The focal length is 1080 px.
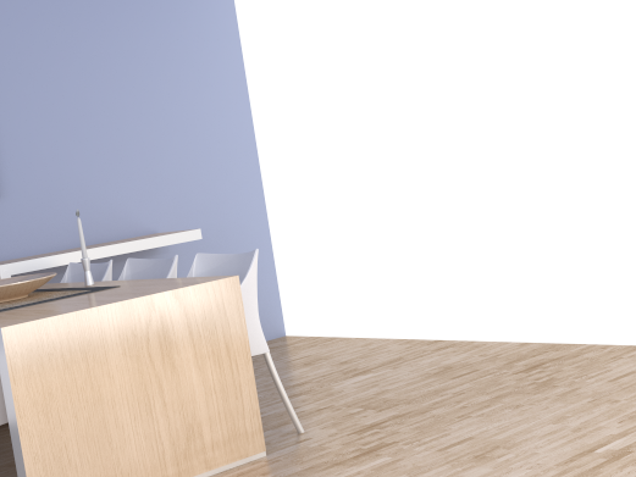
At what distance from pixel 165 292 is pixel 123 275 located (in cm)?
131

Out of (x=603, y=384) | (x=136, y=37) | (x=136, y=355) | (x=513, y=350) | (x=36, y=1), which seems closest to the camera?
(x=136, y=355)

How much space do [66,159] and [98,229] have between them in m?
0.46

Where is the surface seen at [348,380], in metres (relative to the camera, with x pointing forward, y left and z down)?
(5.50, -0.15, 0.72)

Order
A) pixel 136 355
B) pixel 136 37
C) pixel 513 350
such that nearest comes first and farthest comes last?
1. pixel 136 355
2. pixel 513 350
3. pixel 136 37

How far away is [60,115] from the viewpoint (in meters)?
6.30

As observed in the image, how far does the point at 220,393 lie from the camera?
4093mm

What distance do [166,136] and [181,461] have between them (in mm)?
3215

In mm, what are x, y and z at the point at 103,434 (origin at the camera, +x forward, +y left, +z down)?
(3751, 753, 689)

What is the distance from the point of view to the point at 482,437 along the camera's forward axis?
4.05 m

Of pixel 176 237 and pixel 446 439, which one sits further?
pixel 176 237

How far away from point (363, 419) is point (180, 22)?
10.9ft

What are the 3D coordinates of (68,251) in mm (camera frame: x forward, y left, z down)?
(5885, 1370, 74)

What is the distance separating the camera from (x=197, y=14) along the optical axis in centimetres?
699

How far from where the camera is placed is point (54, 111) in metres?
6.27

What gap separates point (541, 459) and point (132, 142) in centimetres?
374

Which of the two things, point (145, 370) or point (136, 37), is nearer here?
point (145, 370)

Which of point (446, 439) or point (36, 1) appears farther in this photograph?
point (36, 1)

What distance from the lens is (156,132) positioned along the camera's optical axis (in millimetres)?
6736

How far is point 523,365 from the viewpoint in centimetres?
525

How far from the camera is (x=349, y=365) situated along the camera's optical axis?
5.90 m

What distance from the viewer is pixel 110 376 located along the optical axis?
3.78 m

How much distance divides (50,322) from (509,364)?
99.0 inches
